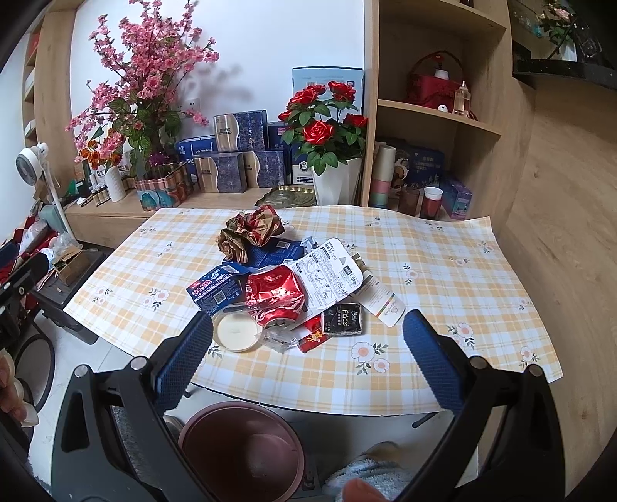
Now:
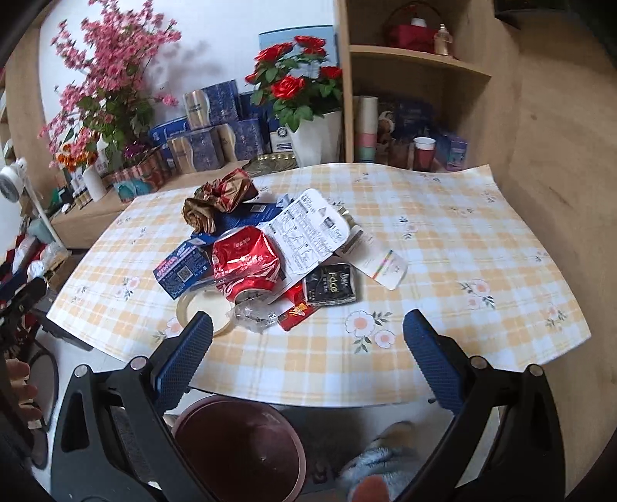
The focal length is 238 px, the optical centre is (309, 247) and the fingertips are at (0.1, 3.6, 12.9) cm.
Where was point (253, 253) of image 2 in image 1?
[283, 287]
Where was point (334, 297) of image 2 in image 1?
[345, 329]
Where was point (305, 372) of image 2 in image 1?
[316, 386]
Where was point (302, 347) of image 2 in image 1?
[315, 367]
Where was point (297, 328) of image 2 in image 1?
[313, 352]
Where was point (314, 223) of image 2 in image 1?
[335, 269]
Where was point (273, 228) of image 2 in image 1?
[300, 267]
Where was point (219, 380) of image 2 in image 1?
[245, 388]
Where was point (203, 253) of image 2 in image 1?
[237, 281]
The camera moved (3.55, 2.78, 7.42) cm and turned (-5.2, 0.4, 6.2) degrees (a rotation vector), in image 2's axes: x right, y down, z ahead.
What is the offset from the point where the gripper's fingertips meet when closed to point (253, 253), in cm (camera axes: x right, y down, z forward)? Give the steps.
In image 1: (283, 287)
Lens distortion: small
Corrected for the turn = (283, 287) rotated by (5.2, -0.4, -6.2) degrees = (285, 268)
Parallax in x = 285 − 253 = 32 px
Pixels from centre = 285 − 309 = -24 px
Depth = (focal length × move right − pixels from centre × move ahead) / parallax = (238 × 3.55 − (-24) × 7.42) / 32 = (844.9 − (-178.08)) / 32 = 1022.98 / 32 = 32.0 cm
Right of the camera = (x − centre x) × depth / focal length = (253 − 309) × 32.0 / 238 = -7.5 cm
Down from the camera = (y − centre y) × depth / focal length = (253 − 247) × 32.0 / 238 = 0.8 cm
Offset = (right, down, depth) − fingertips = (-7.5, 0.8, 32.0) − (0.1, 3.6, 12.9) = (-7.6, -2.8, 19.1) cm
Is that point where the fingertips would close? no
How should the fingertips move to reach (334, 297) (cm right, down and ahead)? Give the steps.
In image 1: (345, 329)
Lens distortion: too large to triangulate
Depth ≈ 30.0 cm
Right of the camera ≈ 3.3 cm
Down from the camera ≈ 6.4 cm
Offset = (right, down, depth) − fingertips = (3.3, 6.4, 30.0) − (0.1, 3.6, 12.9) = (3.2, 2.8, 17.1) cm
Is that point where the fingertips would close? no
